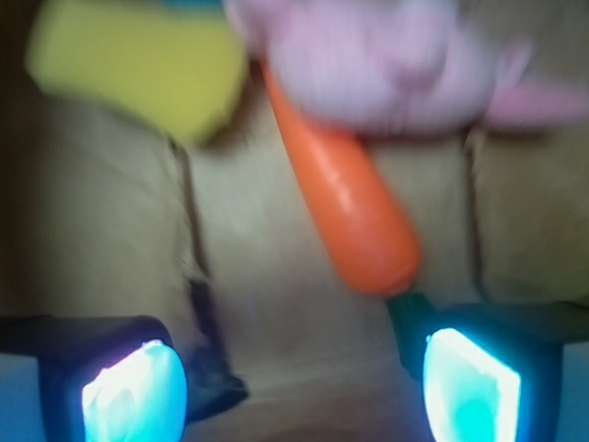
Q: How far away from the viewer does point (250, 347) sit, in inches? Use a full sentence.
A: Relative to the camera, point (250, 347) sits at a depth of 5.1 inches.
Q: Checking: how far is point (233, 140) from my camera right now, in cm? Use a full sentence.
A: The range from the camera to point (233, 140) is 12.2 centimetres.
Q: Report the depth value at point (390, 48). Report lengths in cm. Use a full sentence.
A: From the viewpoint of this photo, point (390, 48) is 7.3 centimetres away.
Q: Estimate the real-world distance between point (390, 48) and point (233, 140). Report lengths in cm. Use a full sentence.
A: A straight line from point (390, 48) to point (233, 140) would be 6.6 centimetres long.
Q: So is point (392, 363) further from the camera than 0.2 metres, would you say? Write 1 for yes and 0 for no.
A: 0
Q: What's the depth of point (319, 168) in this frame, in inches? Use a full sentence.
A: The range from the camera to point (319, 168) is 4.1 inches.
